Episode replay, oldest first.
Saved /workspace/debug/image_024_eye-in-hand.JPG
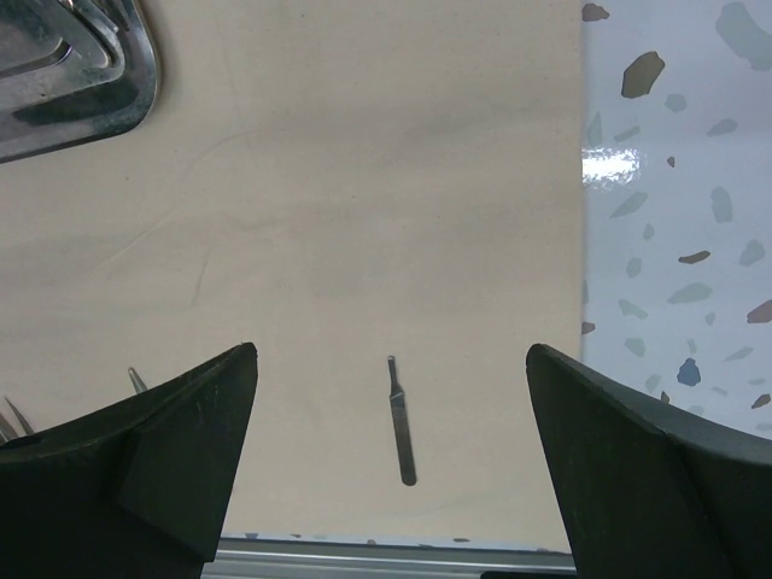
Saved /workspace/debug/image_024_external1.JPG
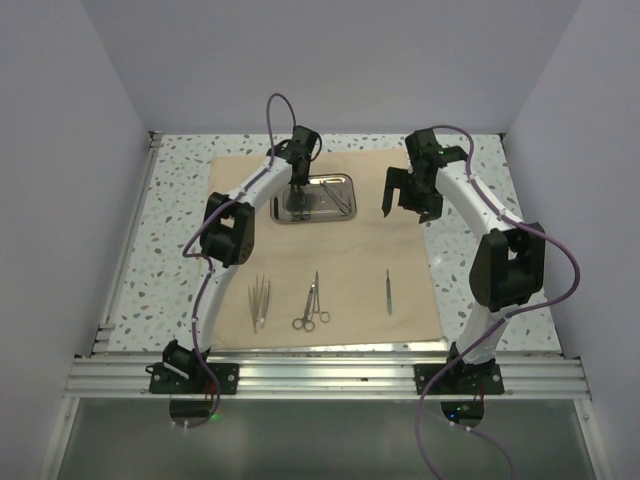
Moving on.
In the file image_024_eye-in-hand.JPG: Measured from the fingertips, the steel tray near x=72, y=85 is 20.9 centimetres away.
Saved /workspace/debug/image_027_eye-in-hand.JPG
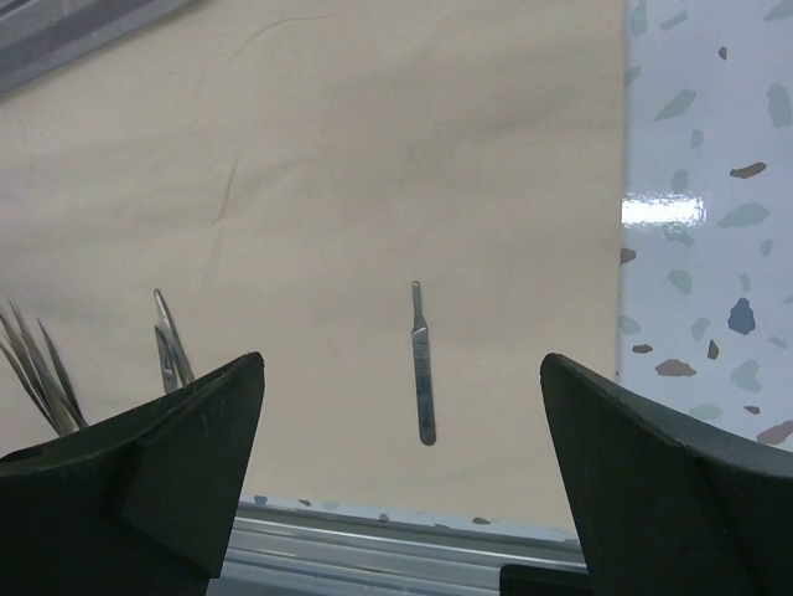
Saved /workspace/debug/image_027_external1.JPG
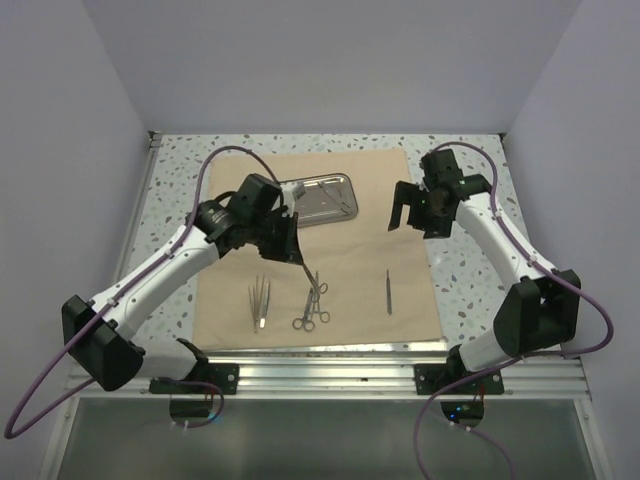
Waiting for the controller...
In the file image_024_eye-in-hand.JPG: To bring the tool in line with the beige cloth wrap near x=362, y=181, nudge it left.
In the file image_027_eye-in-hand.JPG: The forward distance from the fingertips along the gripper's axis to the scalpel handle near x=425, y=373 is 8.8 centimetres.
